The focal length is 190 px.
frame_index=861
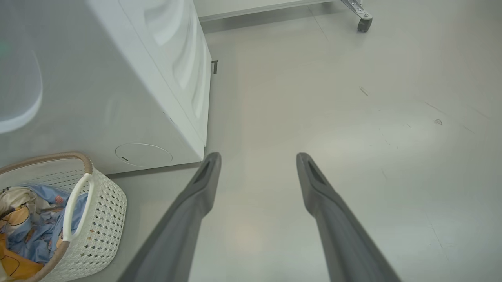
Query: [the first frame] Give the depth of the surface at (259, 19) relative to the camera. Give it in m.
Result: Roughly 0.83 m.
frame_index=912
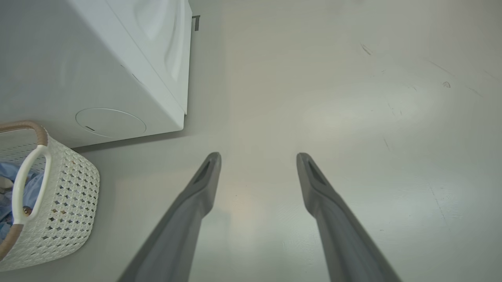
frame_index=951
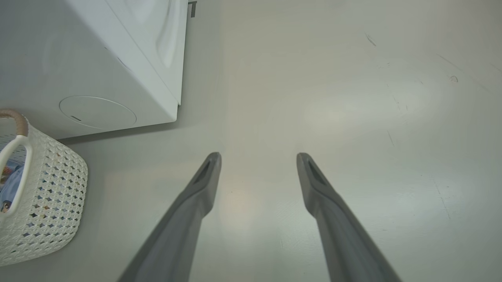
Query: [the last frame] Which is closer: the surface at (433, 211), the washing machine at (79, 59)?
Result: That's the washing machine at (79, 59).
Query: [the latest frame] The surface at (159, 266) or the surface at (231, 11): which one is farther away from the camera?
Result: the surface at (231, 11)
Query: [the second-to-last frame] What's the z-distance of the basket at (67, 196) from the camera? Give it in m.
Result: Close to 0.30 m.
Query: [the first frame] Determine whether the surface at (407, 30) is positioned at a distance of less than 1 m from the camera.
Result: Yes.
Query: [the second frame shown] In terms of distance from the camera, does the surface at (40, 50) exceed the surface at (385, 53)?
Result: No.
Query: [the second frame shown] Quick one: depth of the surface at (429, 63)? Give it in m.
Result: About 0.43 m.
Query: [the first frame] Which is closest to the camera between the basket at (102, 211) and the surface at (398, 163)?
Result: It looks like the basket at (102, 211) is nearer.
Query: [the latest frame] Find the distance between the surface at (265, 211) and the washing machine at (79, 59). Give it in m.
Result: About 0.32 m, straight-line.
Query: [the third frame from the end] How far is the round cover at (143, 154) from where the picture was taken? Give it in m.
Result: 0.39 m, roughly.
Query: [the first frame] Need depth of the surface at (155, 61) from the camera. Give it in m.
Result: It's roughly 0.29 m from the lens.
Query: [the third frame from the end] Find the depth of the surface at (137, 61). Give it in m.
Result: Around 0.24 m.
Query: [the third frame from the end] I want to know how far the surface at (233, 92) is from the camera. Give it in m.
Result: I'd say 0.60 m.
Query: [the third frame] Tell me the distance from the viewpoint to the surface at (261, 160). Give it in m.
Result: The depth is 0.35 m.
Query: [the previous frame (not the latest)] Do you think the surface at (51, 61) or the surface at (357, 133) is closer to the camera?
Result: The surface at (51, 61), it seems.
